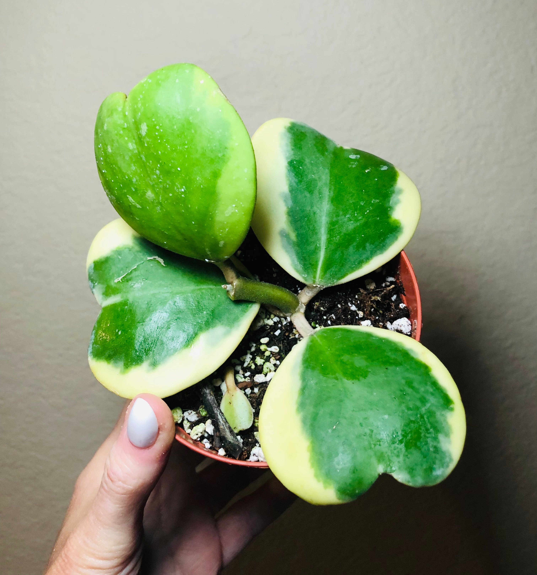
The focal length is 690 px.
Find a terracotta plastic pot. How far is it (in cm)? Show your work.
Pixel: (415, 334)
Edge pixels: (203, 455), (419, 291)
Apparent size = √((419 - 203)² + (455 - 291)²) = 271 px
True size ≈ 10.3 cm
Depth = focal length · true size / apparent size = 690 · 10.3 / 271 = 26.2 cm
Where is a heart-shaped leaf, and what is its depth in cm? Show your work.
Pixel: (359, 414)
Edge pixels: (259, 424), (461, 404)
Apparent size = √((461 - 259)² + (424 - 404)²) = 203 px
True size ≈ 6.5 cm
Depth = focal length · true size / apparent size = 690 · 6.5 / 203 = 22.1 cm
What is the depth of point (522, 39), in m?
0.37
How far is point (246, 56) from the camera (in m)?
0.37
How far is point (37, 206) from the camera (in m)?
0.37
